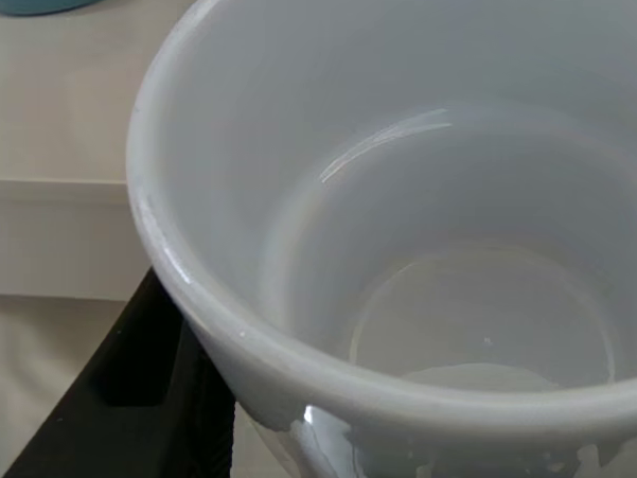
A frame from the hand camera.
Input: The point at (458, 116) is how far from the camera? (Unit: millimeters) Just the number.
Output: 122
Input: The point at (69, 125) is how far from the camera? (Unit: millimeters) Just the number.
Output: 447
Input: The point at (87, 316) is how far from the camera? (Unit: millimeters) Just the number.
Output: 713
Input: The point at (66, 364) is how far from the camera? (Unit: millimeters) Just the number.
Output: 700
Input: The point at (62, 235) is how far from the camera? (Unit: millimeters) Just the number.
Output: 432
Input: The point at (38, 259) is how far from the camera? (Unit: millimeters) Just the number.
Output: 453
